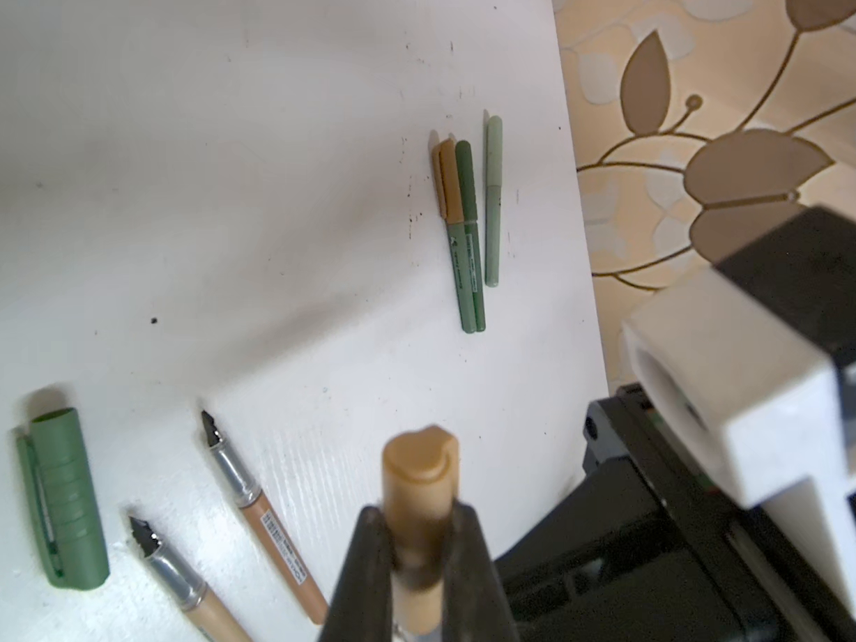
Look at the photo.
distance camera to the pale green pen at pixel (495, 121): 40.3 centimeters
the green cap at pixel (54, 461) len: 5.7 centimeters
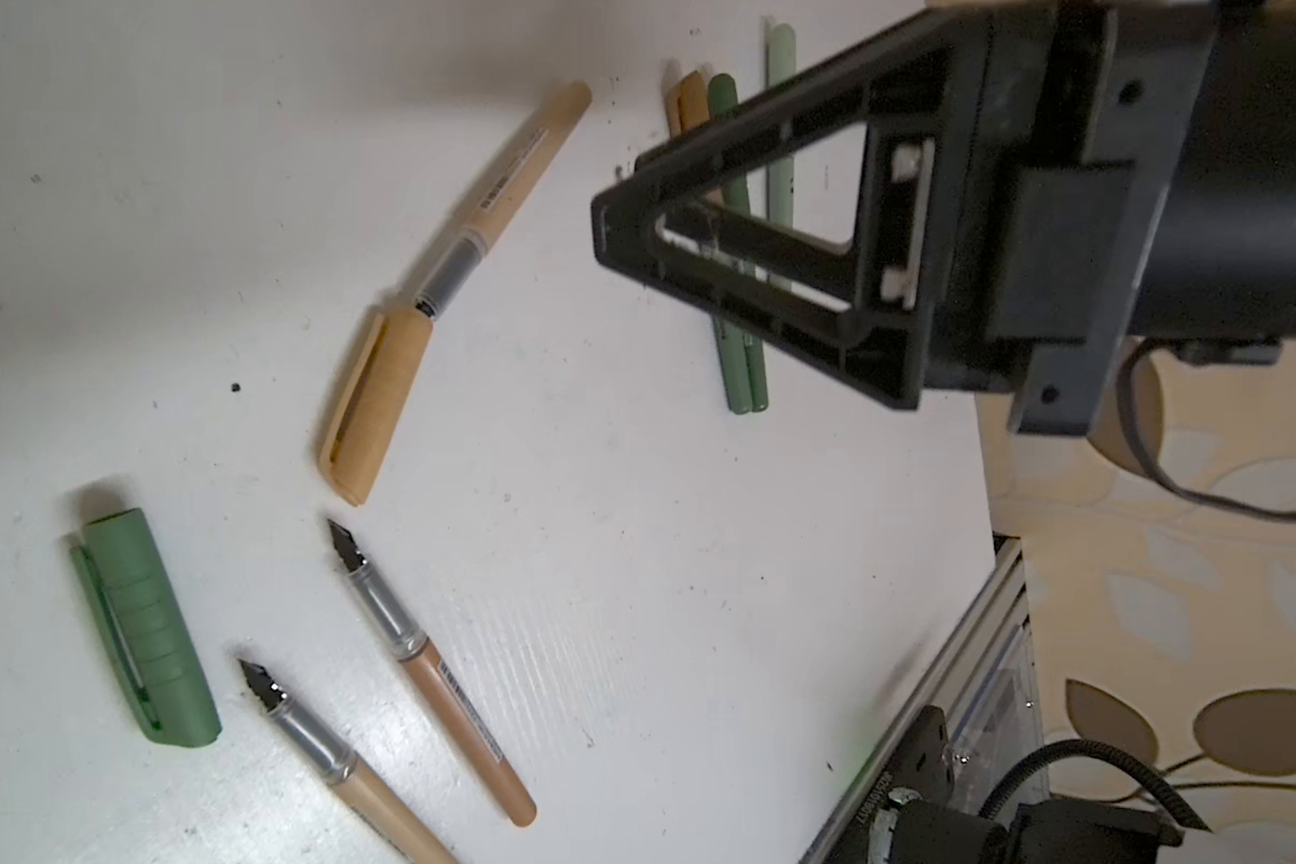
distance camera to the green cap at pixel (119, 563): 16.8 centimeters
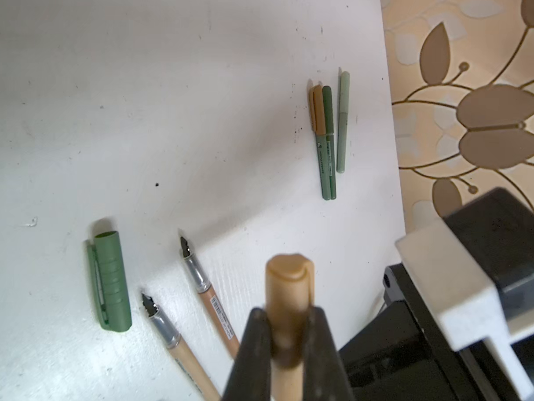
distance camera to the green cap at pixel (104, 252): 17.4 centimeters
